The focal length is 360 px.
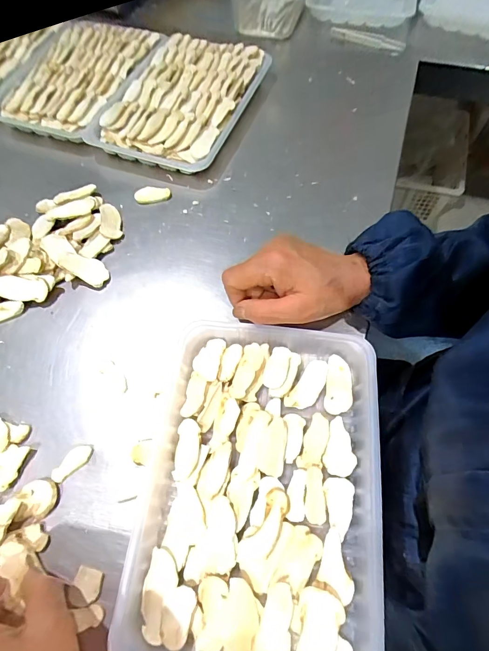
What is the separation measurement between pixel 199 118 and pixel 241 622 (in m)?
0.46

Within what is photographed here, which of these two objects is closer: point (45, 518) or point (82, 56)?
point (45, 518)

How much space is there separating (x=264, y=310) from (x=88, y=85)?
38.9 centimetres

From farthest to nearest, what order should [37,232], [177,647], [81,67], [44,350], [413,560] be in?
[81,67]
[37,232]
[44,350]
[413,560]
[177,647]

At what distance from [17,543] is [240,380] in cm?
19.6

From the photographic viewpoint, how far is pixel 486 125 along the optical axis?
3.568ft

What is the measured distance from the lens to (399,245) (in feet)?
0.95

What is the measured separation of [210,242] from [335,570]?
29.9 centimetres

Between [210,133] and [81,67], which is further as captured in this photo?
[81,67]

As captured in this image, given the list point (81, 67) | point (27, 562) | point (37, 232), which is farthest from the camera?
point (81, 67)

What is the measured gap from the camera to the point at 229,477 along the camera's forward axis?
26.5 cm

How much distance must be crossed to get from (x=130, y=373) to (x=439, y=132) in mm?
1038

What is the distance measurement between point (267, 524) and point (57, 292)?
11.16 inches

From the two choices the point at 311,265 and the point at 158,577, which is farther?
the point at 311,265

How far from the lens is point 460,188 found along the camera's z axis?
0.95 m

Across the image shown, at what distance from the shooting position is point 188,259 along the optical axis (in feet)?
1.19

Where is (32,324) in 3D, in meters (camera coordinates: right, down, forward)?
(-0.202, -0.001, 0.343)

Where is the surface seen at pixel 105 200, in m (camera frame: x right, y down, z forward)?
(-0.157, -0.141, 0.404)

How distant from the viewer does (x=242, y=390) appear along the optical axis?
0.943ft

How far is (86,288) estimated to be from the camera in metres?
0.35

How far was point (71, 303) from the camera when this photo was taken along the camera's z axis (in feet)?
1.15

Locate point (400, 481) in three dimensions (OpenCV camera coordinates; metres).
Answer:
(0.140, 0.141, 0.323)

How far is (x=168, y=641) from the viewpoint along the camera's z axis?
0.732ft
